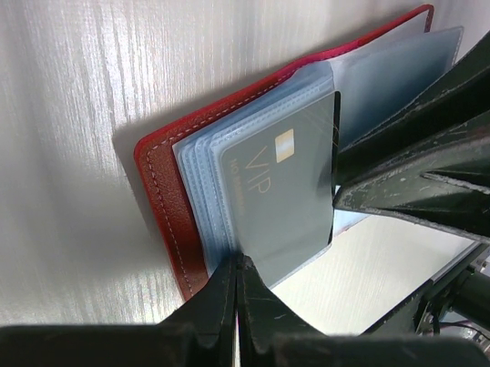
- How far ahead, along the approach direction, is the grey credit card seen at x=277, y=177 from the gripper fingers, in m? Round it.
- 0.02 meters more.
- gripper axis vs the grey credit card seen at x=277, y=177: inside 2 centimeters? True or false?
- False.
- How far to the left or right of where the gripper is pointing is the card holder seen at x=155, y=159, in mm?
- Roughly 25 millimeters to the left for the card holder seen at x=155, y=159.
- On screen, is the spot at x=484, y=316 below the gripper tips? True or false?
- True.
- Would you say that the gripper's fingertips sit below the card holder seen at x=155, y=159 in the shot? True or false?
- True.
